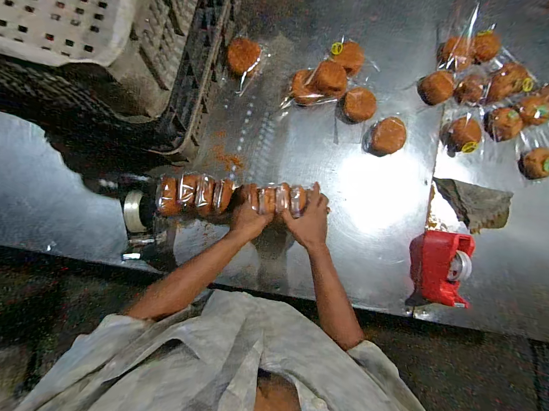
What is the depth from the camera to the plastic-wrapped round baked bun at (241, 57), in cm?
65.5
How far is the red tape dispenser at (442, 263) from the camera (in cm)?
66.2
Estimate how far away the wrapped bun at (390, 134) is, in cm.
69.2
